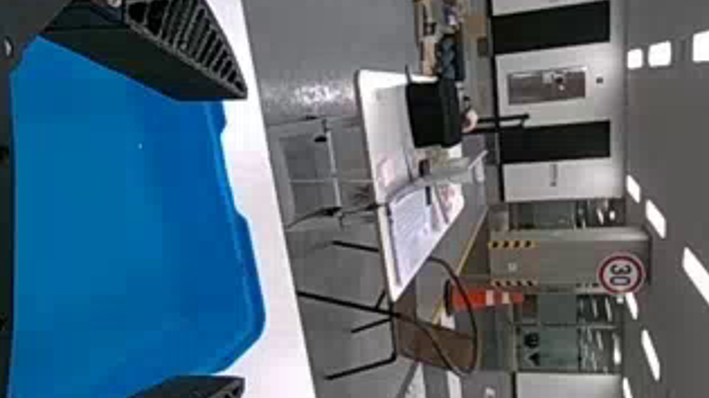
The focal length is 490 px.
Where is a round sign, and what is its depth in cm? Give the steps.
Pixel: (620, 268)
Edges: (599, 274), (644, 274)
Size in pixels = 644 - 599 = 45 px
Actual size ≈ 44.4 cm
Distance = focal length × actual size / size in pixels = 490 × 44.4 / 45 = 483.5 cm
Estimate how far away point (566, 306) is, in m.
10.33
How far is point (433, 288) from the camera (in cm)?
478.2
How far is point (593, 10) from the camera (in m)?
8.38
